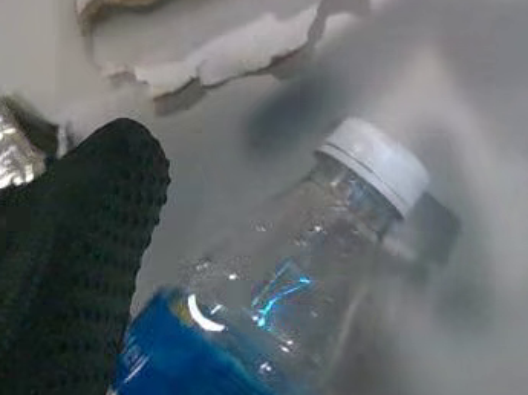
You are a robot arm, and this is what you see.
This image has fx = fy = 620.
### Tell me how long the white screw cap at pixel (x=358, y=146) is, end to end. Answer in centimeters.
2.8 cm.

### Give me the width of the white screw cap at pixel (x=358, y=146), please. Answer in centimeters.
1.3 cm.

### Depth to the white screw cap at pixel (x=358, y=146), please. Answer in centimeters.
16.4 cm.

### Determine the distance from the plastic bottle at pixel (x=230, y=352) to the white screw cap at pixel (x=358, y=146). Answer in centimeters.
6.0 cm.

